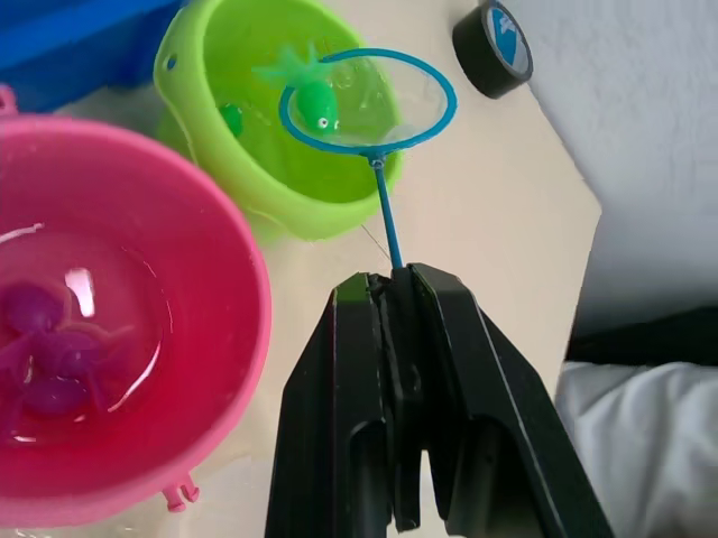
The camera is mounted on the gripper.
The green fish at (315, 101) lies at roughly 7.3 in from the camera.
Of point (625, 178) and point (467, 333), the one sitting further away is point (625, 178).
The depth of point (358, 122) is 7.6 in.
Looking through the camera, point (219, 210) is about 6.5 in away.
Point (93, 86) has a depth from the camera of 8.0 in.
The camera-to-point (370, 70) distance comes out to 8.0 in.
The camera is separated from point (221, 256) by 6.9 in.
